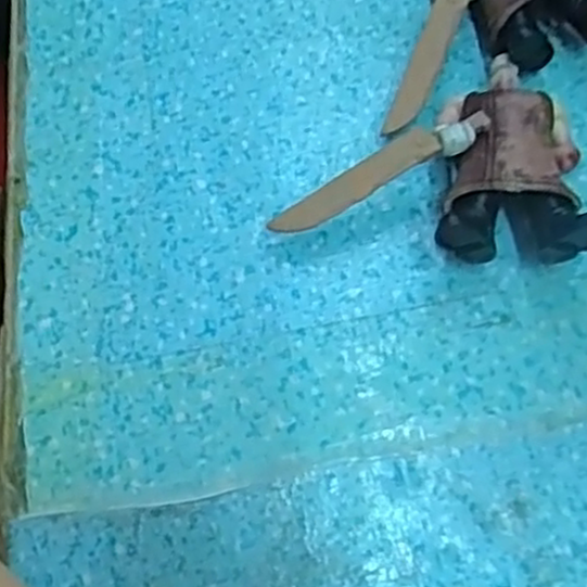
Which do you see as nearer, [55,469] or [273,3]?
[55,469]

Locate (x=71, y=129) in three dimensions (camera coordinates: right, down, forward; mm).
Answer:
(-61, -45, 226)

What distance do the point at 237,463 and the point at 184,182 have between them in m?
0.077

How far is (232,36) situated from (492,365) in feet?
0.392

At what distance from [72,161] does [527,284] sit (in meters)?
0.123

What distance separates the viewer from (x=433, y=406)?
0.635 feet

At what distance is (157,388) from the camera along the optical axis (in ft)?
0.639

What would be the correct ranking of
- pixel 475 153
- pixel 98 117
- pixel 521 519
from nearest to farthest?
pixel 521 519
pixel 475 153
pixel 98 117

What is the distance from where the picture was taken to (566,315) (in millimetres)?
204

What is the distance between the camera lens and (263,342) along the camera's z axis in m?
0.201

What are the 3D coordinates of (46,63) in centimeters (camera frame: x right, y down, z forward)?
(-7.1, -6.6, 23.6)

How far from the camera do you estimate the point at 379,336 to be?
0.661 ft

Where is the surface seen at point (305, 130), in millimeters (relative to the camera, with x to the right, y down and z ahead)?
(3, -45, 227)

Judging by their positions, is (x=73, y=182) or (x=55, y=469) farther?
(x=73, y=182)

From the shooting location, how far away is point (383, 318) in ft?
0.668

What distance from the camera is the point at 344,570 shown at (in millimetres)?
178

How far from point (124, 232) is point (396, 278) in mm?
71

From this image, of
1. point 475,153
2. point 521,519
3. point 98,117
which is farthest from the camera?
point 98,117

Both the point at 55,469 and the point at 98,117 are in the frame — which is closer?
the point at 55,469

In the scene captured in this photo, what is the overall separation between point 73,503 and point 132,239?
0.226 feet

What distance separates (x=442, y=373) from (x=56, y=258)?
100 millimetres

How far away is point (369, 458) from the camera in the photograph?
18.7 centimetres

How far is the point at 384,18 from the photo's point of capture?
24.3cm
